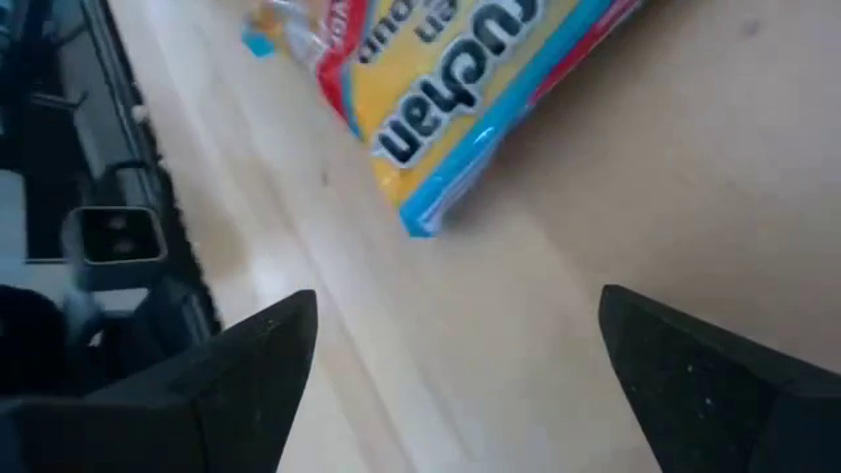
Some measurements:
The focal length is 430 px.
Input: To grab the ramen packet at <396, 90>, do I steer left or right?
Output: Hmm, left.
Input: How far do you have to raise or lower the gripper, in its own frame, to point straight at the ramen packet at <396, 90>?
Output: It's 5.2 centimeters up.
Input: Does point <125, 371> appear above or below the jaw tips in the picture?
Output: Point <125, 371> appears below the jaw tips in the picture.
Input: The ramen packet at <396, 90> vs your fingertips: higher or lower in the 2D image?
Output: In the 2D image, the ramen packet at <396, 90> appears higher than the fingertips.
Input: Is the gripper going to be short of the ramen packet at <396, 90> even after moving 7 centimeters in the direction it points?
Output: no
